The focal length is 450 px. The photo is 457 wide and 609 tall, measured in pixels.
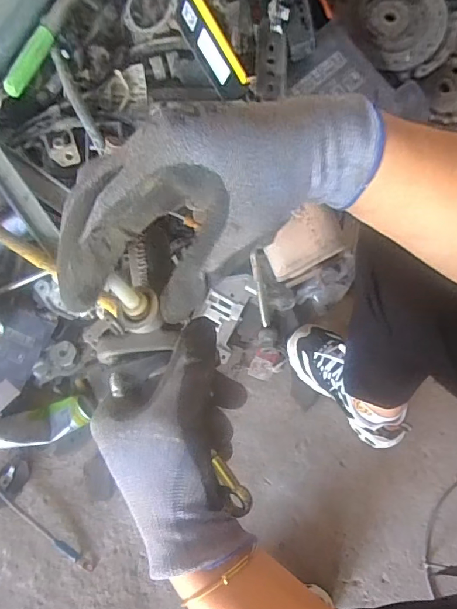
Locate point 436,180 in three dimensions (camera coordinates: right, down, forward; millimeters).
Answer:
(122, -62, 289)

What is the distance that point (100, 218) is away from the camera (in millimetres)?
235

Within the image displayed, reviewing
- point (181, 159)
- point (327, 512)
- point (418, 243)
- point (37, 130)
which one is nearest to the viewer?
point (181, 159)

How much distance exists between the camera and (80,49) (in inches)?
38.55

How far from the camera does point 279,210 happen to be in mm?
250

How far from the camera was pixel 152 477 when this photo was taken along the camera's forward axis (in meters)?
0.214

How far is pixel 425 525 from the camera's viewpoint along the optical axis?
0.700m

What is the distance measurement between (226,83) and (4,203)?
0.438 meters

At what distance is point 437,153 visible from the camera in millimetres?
286

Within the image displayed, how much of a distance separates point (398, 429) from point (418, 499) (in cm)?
15.1

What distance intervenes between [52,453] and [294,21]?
2.699ft

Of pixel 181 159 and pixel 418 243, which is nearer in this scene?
pixel 181 159

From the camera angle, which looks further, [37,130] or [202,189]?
[37,130]

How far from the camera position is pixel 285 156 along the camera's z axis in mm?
247

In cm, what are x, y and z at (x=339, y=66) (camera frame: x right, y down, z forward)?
(19.4, -36.7, 91.5)

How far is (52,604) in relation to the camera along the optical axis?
65.3cm

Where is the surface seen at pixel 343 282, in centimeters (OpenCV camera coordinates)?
(21.4, -1.9, 86.6)

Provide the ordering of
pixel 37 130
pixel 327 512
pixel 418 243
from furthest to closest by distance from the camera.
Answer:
1. pixel 37 130
2. pixel 327 512
3. pixel 418 243

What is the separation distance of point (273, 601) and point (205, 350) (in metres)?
0.141

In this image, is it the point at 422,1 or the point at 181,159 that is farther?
the point at 422,1

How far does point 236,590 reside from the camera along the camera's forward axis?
0.203 m

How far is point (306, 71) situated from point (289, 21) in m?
0.069

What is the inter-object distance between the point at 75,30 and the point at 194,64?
219 mm
